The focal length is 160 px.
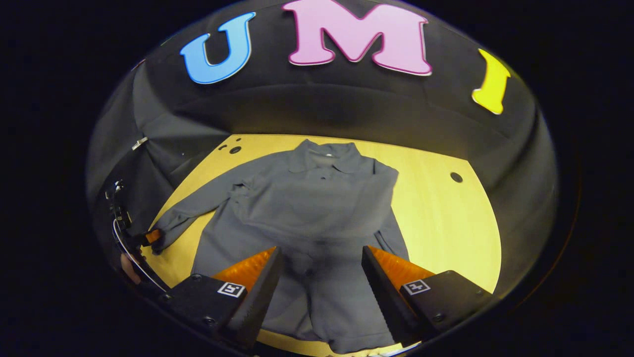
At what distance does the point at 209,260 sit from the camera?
0.25m

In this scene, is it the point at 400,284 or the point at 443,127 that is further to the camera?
the point at 443,127

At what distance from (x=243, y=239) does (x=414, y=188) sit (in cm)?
45.7

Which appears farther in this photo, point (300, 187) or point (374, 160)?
point (374, 160)

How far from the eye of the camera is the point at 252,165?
1.593 feet

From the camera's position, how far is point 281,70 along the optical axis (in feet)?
1.05

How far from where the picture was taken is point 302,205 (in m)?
0.36

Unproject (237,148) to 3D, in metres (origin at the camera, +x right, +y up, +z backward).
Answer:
(-0.345, 0.163, -0.604)

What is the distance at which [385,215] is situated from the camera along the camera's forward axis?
0.32 metres

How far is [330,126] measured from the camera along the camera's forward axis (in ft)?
1.73

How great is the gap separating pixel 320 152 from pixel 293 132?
171 mm

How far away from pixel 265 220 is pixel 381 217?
0.25 m

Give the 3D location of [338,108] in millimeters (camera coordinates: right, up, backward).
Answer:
(62, 257, -434)

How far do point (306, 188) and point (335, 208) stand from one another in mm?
98

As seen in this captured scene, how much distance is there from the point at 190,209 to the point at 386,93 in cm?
66.4

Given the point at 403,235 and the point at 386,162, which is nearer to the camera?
the point at 403,235

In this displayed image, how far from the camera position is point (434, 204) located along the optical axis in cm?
33.9

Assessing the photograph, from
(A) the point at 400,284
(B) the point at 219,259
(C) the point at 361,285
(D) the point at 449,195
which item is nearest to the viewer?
(A) the point at 400,284

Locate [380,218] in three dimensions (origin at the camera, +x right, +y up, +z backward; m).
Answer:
(0.132, -0.085, -0.309)

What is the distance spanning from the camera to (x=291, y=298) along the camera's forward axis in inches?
7.75

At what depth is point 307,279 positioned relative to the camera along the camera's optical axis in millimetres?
223

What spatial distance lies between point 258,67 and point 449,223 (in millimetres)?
695

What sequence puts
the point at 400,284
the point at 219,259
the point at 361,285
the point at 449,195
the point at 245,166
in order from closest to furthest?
the point at 400,284 → the point at 361,285 → the point at 219,259 → the point at 449,195 → the point at 245,166
